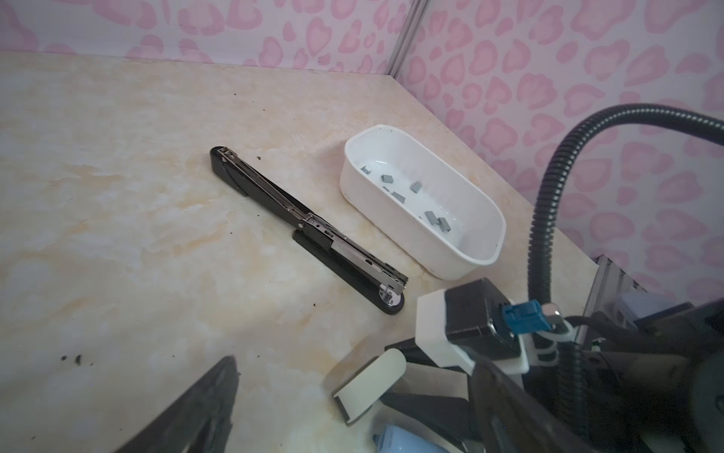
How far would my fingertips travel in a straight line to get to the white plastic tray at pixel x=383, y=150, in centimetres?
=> Approx. 39.6 centimetres
